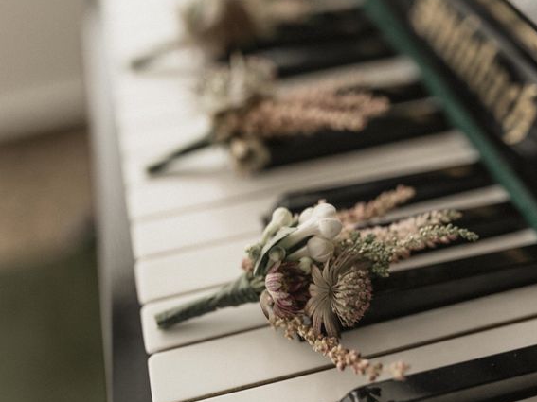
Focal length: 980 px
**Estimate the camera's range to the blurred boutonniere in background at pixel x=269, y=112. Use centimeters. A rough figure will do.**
Its depth is about 38 cm.

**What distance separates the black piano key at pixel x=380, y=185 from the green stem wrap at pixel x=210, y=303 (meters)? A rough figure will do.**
Roughly 0.08 m.

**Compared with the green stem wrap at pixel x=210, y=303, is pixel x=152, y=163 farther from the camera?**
Yes.

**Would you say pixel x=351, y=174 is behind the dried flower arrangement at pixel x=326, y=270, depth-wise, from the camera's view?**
Yes.

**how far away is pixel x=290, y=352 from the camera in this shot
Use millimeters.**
Roughly 318 mm.

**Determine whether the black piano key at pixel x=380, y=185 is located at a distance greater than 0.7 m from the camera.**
No.

